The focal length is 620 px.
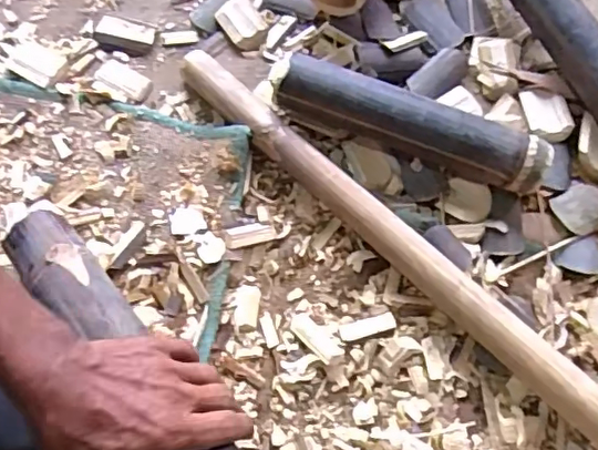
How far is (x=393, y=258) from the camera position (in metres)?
0.571

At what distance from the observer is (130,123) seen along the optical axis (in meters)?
0.617

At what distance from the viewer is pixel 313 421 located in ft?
1.794

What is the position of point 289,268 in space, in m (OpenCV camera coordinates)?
(-0.009, 0.041, 0.586)

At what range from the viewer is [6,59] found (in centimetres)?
63.2

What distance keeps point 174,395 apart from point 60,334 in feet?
0.294

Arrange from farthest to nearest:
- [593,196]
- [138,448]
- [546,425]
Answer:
[593,196] > [546,425] > [138,448]

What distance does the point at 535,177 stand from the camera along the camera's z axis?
57.2 cm

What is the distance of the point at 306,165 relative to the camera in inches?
23.08

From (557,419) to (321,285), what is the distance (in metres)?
0.232

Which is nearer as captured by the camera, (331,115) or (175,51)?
(331,115)

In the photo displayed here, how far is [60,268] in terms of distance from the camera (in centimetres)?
50.6

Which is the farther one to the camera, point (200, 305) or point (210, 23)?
point (210, 23)

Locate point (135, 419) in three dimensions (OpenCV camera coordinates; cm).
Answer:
(-10.9, 12.9, 41.8)

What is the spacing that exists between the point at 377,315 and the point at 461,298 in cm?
7.7

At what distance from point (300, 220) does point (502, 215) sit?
191mm

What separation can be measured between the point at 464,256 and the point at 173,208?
0.277 meters

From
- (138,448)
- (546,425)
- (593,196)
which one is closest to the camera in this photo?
(138,448)

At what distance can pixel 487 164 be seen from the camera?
1.885 ft

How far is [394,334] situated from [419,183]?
0.499ft

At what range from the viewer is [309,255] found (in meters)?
0.590

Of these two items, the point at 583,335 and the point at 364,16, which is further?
the point at 364,16

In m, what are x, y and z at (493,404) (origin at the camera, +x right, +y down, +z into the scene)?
(0.168, 0.154, 0.554)
